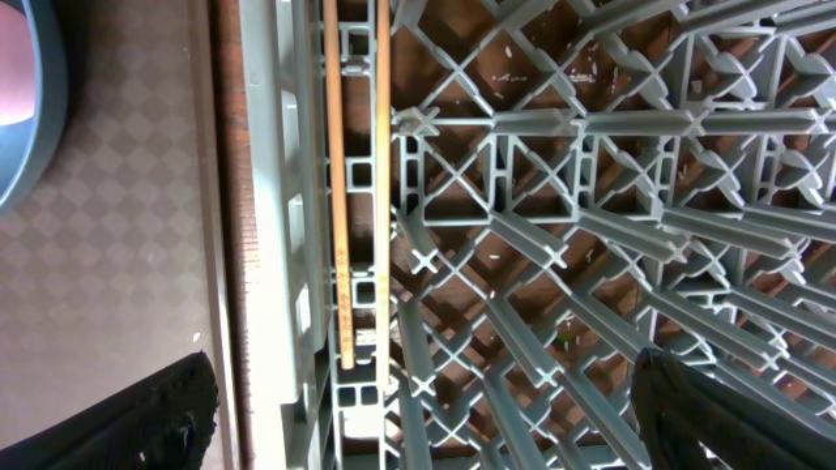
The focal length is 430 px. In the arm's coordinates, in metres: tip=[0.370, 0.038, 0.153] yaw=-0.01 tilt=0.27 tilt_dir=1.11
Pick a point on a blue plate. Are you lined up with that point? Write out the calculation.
Blue plate: pixel (30, 137)
Where the gripper would land: (384, 250)
Error right in the picture ≈ -0.148 m
Error up in the picture ≈ 0.058 m
Picture right, in the arm's axes = (cos(yaw), sin(yaw)) = (cos(-0.01), sin(-0.01)) = (1.000, -0.010)
Picture up, in the arm's axes = (-sin(yaw), cos(yaw)) = (0.010, 1.000)
Move = error right × picture right + error up × picture up = -0.148 × (1.000, -0.010) + 0.058 × (0.010, 1.000) = (-0.147, 0.059) m
New position = tip + move = (0.370, 0.038) + (-0.147, 0.059) = (0.223, 0.097) m
Distance to move = √((-0.147)² + 0.059²) = 0.158 m
Lined up (within 0.02 m)? 0.158 ≥ 0.02, so no
